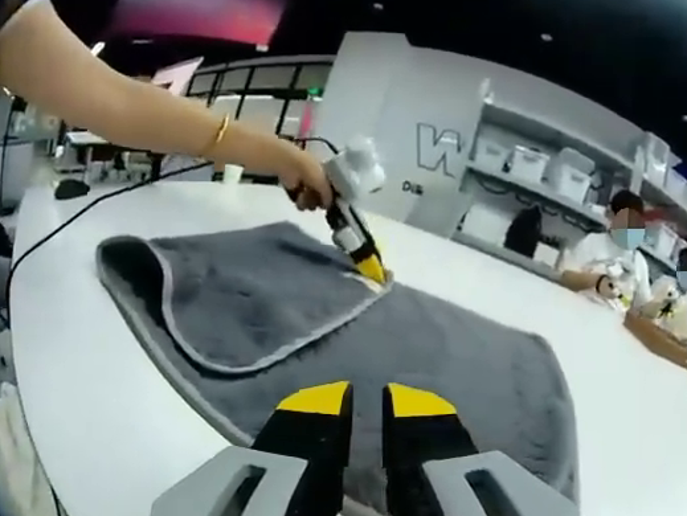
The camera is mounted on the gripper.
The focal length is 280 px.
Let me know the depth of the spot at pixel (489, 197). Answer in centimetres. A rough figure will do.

Roughly 241 cm.

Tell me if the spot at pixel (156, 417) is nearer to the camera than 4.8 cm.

No.

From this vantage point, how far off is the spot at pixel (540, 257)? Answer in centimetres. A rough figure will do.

Roughly 201 cm.

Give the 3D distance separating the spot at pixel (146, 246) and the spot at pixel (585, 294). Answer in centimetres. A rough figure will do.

Roughly 140 cm.

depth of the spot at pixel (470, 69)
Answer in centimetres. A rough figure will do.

Roughly 223 cm.

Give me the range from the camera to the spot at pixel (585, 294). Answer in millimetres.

Roughly 876 mm.

